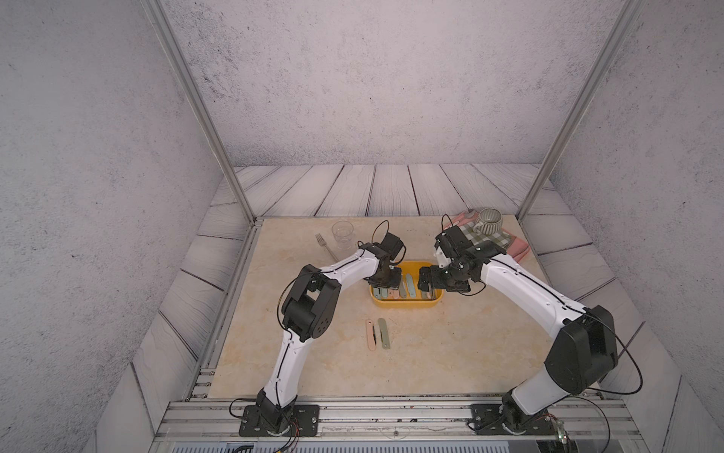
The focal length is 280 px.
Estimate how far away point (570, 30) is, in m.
0.764
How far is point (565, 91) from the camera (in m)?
0.878
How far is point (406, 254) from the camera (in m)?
0.862
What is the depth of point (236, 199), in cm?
115.3
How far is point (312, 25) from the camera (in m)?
0.757
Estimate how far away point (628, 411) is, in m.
0.757
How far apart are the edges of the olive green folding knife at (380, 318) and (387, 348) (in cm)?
9.8
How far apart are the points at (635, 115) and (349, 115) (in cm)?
78.2
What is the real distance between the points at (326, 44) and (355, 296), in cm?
76.6
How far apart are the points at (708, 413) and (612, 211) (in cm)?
48.3
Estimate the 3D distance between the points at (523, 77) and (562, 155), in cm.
32.8
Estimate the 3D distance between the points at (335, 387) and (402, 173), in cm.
77.4
